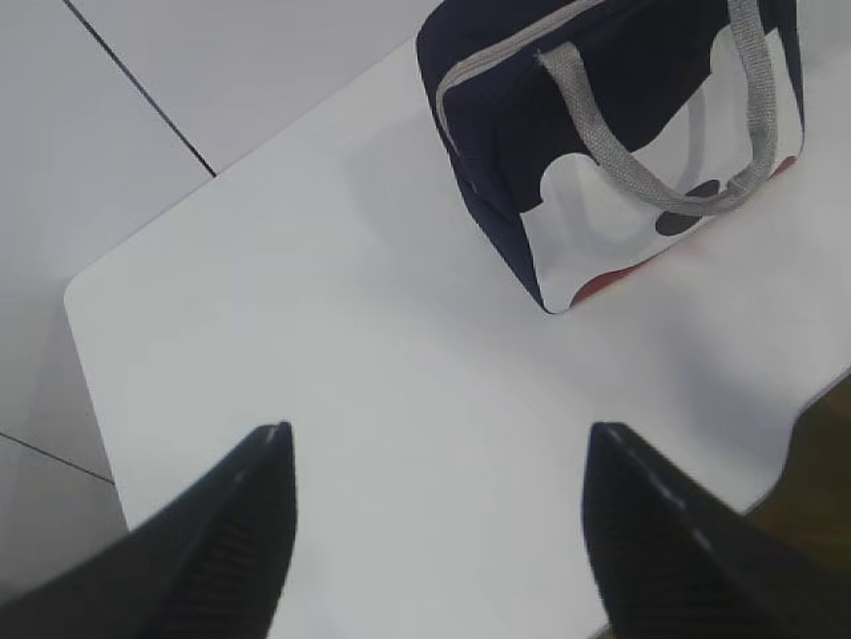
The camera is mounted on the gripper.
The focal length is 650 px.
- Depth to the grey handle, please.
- 45.3 centimeters
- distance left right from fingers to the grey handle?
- right 21.7 centimeters
